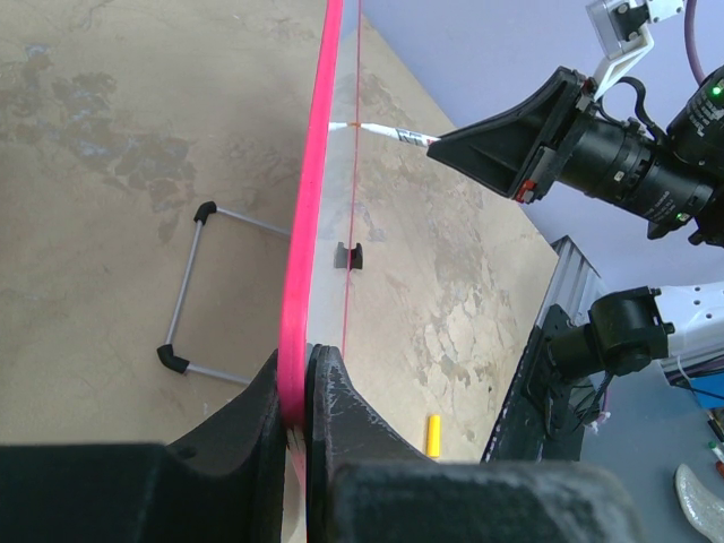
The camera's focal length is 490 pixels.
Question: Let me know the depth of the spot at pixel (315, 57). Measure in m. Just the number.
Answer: 0.656

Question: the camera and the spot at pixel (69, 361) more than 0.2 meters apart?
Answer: yes

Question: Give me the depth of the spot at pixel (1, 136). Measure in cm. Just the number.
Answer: 34.2

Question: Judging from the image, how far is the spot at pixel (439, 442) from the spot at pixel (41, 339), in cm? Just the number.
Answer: 35.8

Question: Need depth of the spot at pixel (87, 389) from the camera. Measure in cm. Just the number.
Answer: 30.6

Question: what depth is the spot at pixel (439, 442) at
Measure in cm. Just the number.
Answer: 48.1

